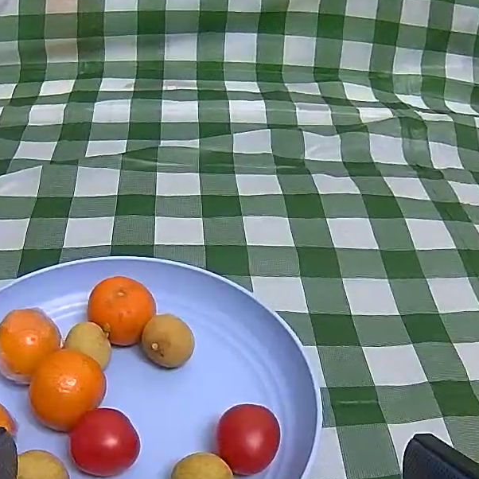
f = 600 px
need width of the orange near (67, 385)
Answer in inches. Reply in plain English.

1.5 in, roughly.

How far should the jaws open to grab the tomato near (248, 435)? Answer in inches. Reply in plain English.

Roughly 1.1 in.

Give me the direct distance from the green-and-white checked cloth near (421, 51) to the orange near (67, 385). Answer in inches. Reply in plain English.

Best guess: 20.5 in.

